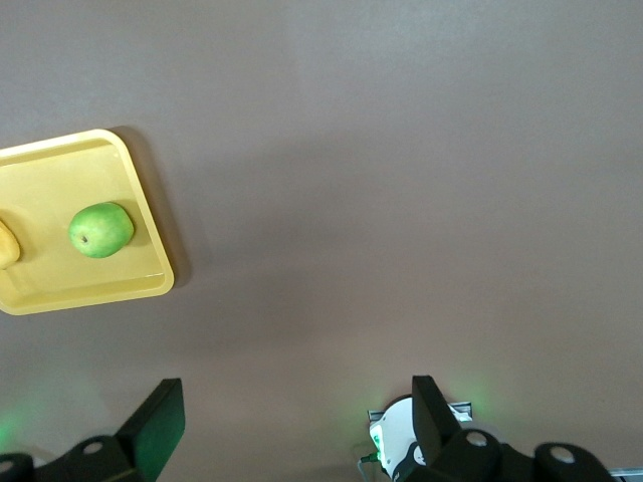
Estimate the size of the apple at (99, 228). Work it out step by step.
True size ≈ 7.2 cm
Edges: (89, 207), (112, 253)
Apparent size = √((112 - 89)² + (253 - 207)²) = 51 px
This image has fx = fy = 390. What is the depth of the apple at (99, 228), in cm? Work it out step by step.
Depth = focal length × true size / apparent size = 390 × 7.2 / 51 = 55.1 cm
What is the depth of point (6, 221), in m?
0.622
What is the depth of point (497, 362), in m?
0.659
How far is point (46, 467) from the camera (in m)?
0.104
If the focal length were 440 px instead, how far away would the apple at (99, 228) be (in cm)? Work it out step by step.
Depth = focal length × true size / apparent size = 440 × 7.2 / 51 = 62.1 cm
